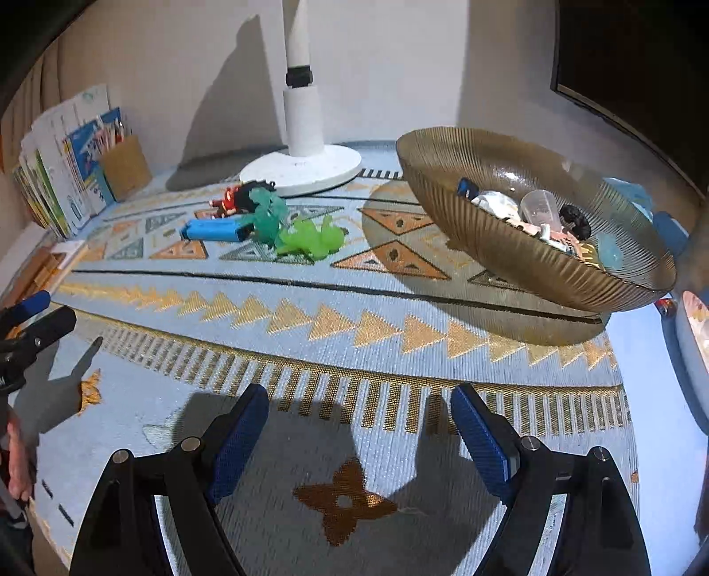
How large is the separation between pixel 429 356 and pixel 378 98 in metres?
0.364

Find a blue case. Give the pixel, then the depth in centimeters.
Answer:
(215, 231), 21.7 centimeters

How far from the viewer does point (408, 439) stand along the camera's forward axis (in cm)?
11.8

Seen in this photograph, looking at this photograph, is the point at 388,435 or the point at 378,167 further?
the point at 378,167

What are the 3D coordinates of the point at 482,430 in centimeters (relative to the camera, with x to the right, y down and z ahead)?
(4.2, 3.9, 7.8)

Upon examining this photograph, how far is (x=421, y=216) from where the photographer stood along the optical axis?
24.0cm

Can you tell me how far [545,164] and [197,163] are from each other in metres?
0.564

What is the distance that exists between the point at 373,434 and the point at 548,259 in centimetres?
11.6

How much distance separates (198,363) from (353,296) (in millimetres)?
108

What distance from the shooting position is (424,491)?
0.101 m

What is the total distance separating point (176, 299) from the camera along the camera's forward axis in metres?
0.180

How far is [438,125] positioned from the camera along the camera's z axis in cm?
31.5

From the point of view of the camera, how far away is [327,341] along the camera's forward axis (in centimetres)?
15.5

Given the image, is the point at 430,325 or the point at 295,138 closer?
the point at 430,325

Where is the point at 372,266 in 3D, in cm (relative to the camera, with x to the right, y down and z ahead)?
(1.1, -3.4, 19.4)

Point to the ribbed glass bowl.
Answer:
(522,248)

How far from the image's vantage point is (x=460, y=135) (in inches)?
9.51

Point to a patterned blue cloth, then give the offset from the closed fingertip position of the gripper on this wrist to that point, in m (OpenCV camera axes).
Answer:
(309, 319), offset (-0.030, -0.033, 0.036)

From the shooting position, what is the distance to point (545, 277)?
11.4 centimetres

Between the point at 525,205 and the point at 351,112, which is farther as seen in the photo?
the point at 351,112
